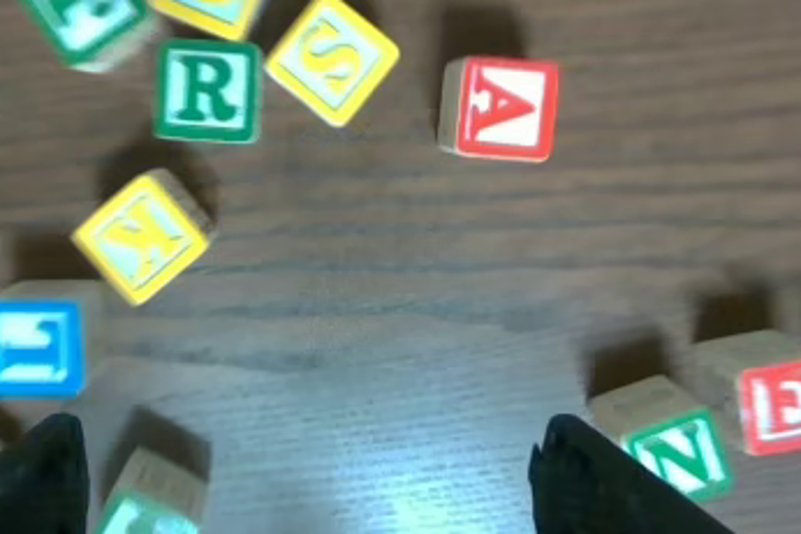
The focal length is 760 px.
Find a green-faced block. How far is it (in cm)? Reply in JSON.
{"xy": [209, 86], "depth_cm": 22.4}
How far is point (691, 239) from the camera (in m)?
0.262
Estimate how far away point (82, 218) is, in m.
0.259
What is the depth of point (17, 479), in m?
0.074
